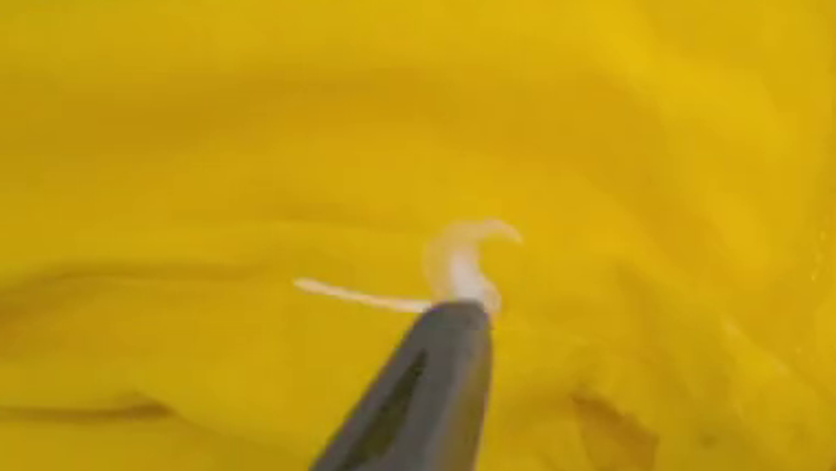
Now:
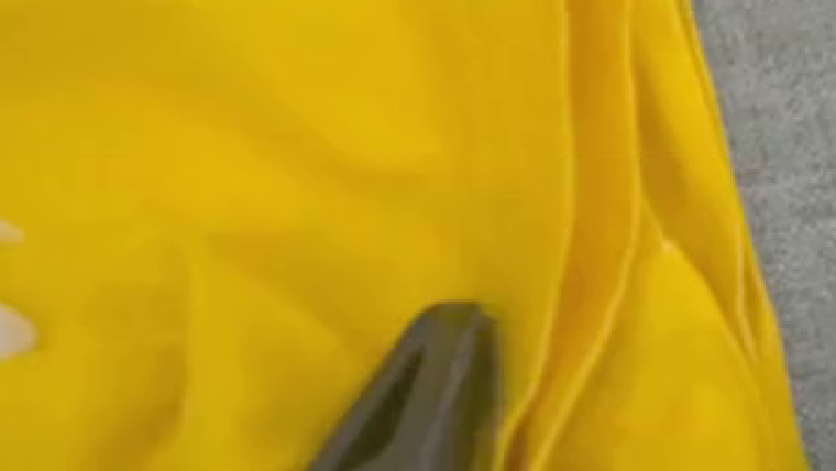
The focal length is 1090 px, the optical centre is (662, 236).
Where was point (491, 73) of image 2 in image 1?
out of view
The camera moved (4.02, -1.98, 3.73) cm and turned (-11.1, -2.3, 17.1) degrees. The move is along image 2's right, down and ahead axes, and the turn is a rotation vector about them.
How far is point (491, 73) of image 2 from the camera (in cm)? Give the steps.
Same point in image 1: out of view, so can't triangulate
Depth by eye ≈ 10.1 cm
